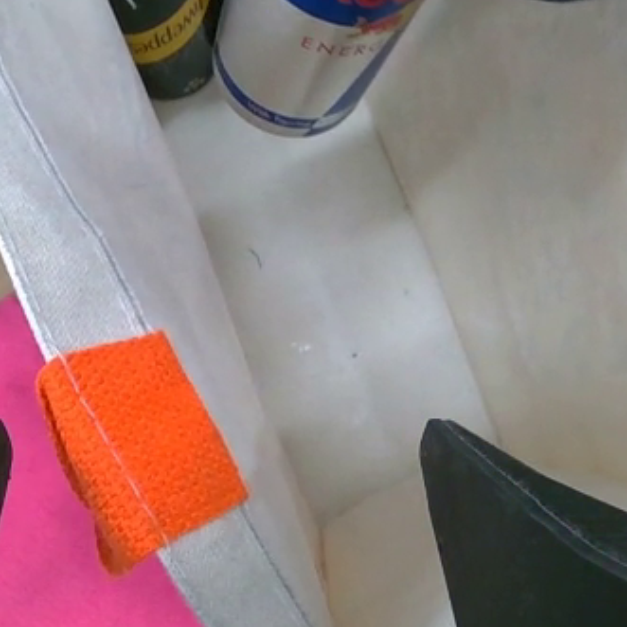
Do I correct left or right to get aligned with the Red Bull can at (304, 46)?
Measured against the claw, the Red Bull can at (304, 46) lies right.
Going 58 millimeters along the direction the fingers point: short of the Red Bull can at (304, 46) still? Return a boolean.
True
